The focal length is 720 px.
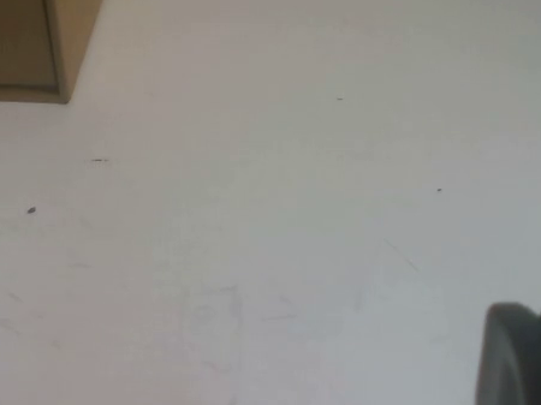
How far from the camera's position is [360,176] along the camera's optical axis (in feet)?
1.198

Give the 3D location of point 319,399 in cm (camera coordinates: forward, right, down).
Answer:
(26.2, 1.8, 7.1)

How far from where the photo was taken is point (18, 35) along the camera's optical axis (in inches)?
15.09

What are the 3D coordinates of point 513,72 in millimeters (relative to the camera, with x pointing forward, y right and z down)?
(454, 150, -80)

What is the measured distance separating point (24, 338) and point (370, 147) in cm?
20.0

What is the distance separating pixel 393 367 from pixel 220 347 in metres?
0.066

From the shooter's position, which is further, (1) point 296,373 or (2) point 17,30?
(2) point 17,30

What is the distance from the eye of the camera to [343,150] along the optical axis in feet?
1.254

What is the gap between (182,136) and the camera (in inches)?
15.16

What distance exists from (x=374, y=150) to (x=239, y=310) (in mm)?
134

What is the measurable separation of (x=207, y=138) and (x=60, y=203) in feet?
0.284

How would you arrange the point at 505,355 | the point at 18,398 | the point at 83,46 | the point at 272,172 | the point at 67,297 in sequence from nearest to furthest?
the point at 505,355
the point at 18,398
the point at 67,297
the point at 272,172
the point at 83,46

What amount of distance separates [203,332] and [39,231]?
0.095 meters

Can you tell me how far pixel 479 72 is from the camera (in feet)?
1.484

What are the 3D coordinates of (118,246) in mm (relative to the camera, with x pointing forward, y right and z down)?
(317, -67, 20)

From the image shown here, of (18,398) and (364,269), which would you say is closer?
(18,398)

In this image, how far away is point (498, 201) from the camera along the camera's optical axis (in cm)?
35.5

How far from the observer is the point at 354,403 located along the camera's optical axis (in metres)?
0.261

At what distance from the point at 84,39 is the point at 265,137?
139 mm

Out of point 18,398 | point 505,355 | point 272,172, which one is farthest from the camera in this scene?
point 272,172

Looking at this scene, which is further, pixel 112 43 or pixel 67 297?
pixel 112 43

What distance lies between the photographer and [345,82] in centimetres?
43.7

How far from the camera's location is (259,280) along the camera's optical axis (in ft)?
1.003
